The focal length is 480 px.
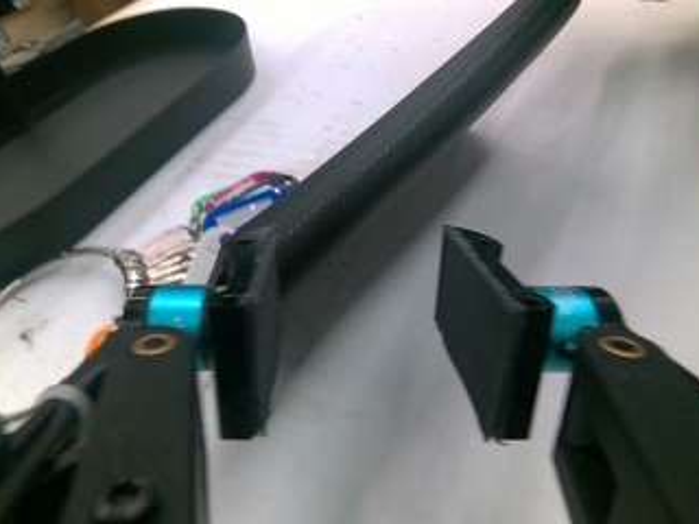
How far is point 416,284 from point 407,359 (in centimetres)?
3.6

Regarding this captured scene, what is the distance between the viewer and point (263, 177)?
9.88 inches

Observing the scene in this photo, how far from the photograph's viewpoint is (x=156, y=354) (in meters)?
0.066

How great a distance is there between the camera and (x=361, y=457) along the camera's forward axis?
0.154 metres

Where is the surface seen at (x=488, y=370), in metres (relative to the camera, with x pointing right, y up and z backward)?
(0.023, -0.018, -0.081)

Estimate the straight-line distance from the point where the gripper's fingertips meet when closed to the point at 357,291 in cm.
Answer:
8.7

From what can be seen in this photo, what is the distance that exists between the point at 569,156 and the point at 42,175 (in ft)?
1.008

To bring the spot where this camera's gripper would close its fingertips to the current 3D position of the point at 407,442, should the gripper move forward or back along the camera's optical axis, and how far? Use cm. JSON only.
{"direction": "forward", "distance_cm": 4.2}

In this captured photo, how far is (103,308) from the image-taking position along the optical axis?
205 mm

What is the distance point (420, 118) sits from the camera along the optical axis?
0.143 meters

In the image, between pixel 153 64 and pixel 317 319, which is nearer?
pixel 317 319

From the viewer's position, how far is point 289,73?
0.346 metres

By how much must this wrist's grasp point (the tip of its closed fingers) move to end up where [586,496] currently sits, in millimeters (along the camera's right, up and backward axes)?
(31, -26, 45)

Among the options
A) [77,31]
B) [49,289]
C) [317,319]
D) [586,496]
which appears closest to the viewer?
[586,496]

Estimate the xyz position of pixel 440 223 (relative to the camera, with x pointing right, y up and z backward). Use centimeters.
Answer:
(4.2, 1.8, -22.5)

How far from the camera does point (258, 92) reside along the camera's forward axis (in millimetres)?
331

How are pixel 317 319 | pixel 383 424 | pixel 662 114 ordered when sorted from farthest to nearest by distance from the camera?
1. pixel 662 114
2. pixel 317 319
3. pixel 383 424

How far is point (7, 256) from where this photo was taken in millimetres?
212

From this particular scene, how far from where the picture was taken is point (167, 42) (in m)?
0.393

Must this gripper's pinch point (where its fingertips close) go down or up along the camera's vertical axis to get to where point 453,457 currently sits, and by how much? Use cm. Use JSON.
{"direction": "down", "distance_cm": 5.4}

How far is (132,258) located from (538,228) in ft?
0.627

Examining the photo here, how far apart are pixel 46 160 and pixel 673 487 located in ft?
1.146

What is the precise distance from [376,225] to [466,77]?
8.2cm

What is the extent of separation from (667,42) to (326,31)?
243mm

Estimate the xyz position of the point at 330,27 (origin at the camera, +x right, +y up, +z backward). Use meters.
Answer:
(-0.016, 0.197, -0.397)

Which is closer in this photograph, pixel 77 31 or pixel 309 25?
pixel 309 25

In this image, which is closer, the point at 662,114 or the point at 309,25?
the point at 662,114
